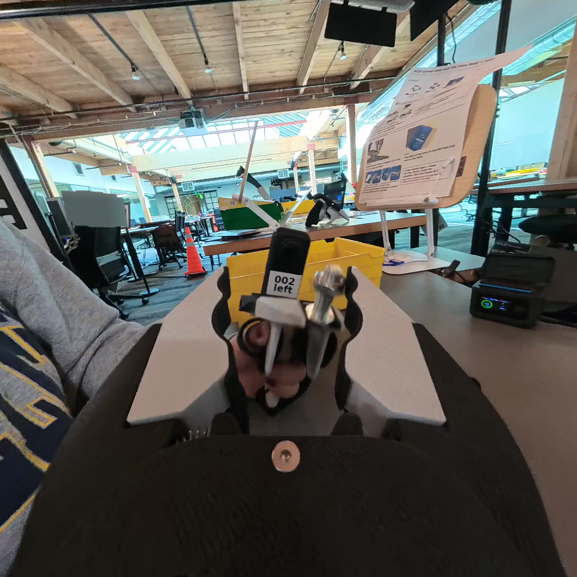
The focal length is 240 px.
* **depth of the surface at x=107, y=571:** 0.037 m
* **depth of the surface at x=473, y=553:** 0.038 m
* **depth of the surface at x=105, y=108:** 4.879 m
* **depth of the surface at x=431, y=46:** 3.915 m
* **depth of the surface at x=461, y=131:** 0.503 m
* **depth of the surface at x=154, y=387:** 0.068 m
